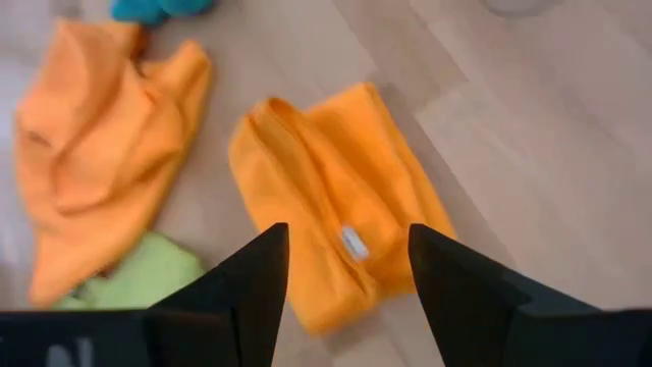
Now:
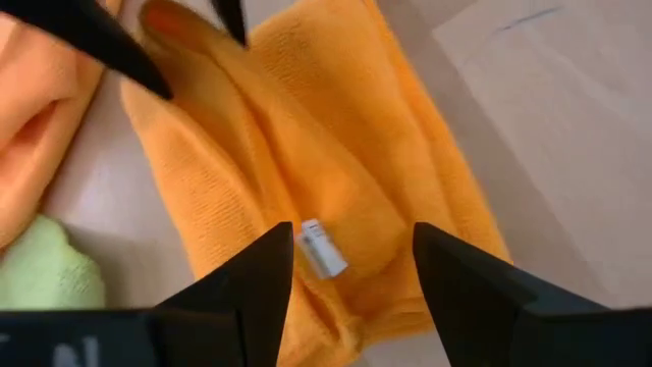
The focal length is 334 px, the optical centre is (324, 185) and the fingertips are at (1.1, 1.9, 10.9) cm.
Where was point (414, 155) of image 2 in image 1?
[404, 187]
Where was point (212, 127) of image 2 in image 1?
[289, 169]
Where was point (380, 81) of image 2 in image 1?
[383, 143]
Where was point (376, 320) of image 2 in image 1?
[388, 285]
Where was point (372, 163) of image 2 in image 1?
[382, 193]
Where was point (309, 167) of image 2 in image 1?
[345, 193]
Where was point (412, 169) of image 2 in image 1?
[405, 196]
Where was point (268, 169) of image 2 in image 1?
[321, 194]
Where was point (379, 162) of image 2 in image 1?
[386, 192]
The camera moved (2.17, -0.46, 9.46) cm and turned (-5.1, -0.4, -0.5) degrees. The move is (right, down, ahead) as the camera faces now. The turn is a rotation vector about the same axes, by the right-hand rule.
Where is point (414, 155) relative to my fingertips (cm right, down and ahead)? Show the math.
In image 1: (404, 187)
Lens distortion: small
Without the rotation = (404, 187) rotated by (5.1, 0.4, 0.5) degrees = (407, 158)
Shift in x = 407 - 414 = -7 px, too small to triangulate
Depth by eye: about 12.6 cm
Right of the camera = (x - centre x) * depth / focal length = (414 - 324) * 12.6 / 334 = 3.4 cm
Down from the camera = (y - centre y) * depth / focal length = (155 - 185) * 12.6 / 334 = -1.1 cm
From the fingertips = (right, down, depth) - fingertips = (3.4, -1.1, 12.6) - (1.1, 1.9, 10.9) = (2.3, -3.0, 1.7) cm
Between the fingers? no
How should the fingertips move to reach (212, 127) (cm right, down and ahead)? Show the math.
In image 1: (289, 169)
Lens distortion: small
Without the rotation = (289, 169) rotated by (5.1, 0.4, 0.5) degrees = (291, 139)
Shift in x = 291 - 212 = 79 px
Pixels from centre = 291 - 324 = -33 px
Depth = (focal length * move right - pixels from centre * move ahead) / shift = (334 * 2.17 - (-33) * 9.46) / 79 = (724.78 - (-312.18)) / 79 = 1036.96 / 79 = 13.1 cm
Right of the camera = (x - centre x) * depth / focal length = (212 - 324) * 13.1 / 334 = -4.4 cm
Down from the camera = (y - centre y) * depth / focal length = (127 - 185) * 13.1 / 334 = -2.3 cm
From the fingertips = (right, down, depth) - fingertips = (-4.4, -2.3, 13.1) - (1.1, 1.9, 10.9) = (-5.5, -4.2, 2.2) cm
Between the fingers? no
